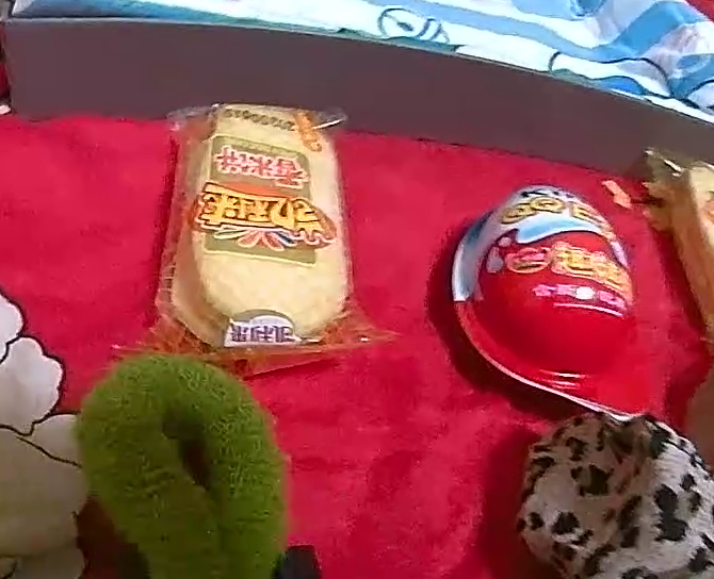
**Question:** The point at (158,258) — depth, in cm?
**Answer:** 16.5

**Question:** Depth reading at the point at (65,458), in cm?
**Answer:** 12.1

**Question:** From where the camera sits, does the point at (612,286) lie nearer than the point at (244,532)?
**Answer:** no

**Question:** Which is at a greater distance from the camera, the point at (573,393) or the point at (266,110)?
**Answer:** point at (266,110)

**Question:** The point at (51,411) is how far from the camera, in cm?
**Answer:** 12.8

